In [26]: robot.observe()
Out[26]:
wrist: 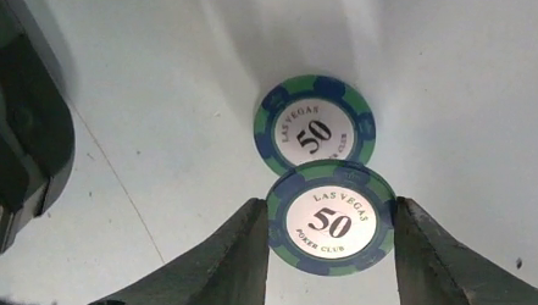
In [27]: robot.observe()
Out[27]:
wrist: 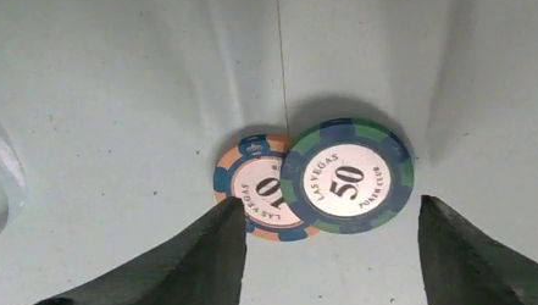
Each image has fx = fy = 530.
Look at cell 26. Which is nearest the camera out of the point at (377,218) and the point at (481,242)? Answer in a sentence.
Between the point at (377,218) and the point at (481,242), the lens is nearest to the point at (377,218).
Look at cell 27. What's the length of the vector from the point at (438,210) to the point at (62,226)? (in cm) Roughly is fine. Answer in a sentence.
distance from the point at (438,210) to the point at (62,226) is roughly 14 cm
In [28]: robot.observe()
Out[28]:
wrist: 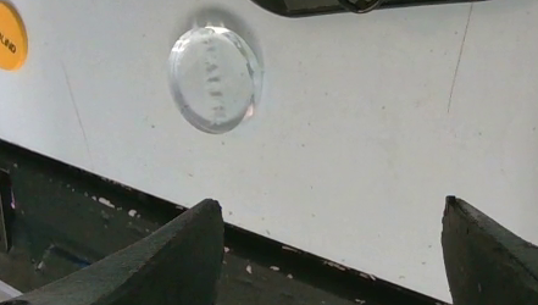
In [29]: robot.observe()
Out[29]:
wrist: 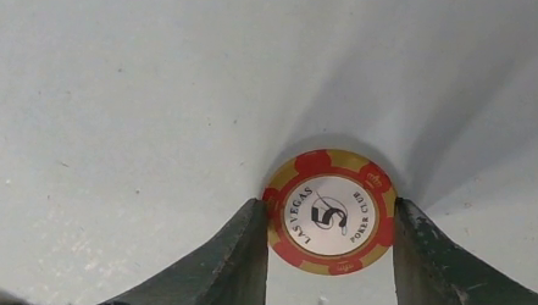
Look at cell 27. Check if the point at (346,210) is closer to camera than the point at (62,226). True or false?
True.
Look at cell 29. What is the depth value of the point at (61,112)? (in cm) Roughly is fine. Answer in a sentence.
The picture puts the point at (61,112) at a depth of 15 cm.
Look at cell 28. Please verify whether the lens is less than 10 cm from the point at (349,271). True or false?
False.
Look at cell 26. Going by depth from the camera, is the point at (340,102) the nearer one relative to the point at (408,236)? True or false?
False.
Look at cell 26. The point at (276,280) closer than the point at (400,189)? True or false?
False.
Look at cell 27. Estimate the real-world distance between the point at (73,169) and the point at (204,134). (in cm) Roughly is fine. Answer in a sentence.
The distance from the point at (73,169) to the point at (204,134) is 5 cm.
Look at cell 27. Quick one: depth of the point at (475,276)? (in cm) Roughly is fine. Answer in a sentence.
The point at (475,276) lies at roughly 9 cm from the camera.
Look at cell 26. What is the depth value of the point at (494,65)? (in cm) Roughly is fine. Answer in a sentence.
The distance from the camera to the point at (494,65) is 15 cm.
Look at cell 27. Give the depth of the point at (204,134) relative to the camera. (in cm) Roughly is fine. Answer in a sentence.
The distance from the camera to the point at (204,134) is 17 cm.
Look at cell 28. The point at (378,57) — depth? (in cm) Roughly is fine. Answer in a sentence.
The point at (378,57) sits 24 cm from the camera.
